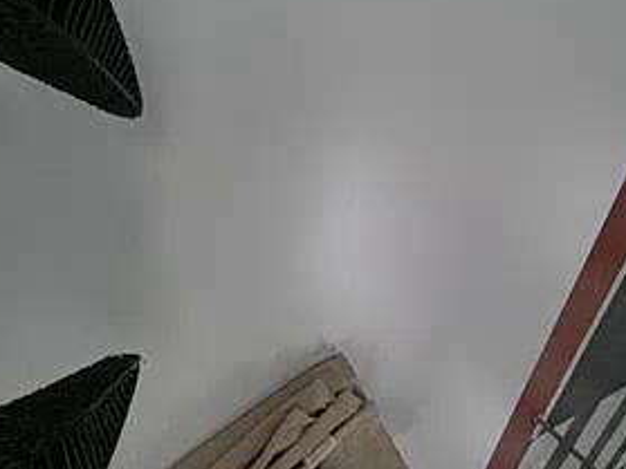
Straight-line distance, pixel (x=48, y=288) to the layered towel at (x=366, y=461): 0.324 meters.
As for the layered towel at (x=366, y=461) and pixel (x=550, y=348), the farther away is pixel (x=550, y=348).
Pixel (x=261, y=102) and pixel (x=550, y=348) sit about 3.049 meters from each other.
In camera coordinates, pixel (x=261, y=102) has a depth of 0.248 meters.
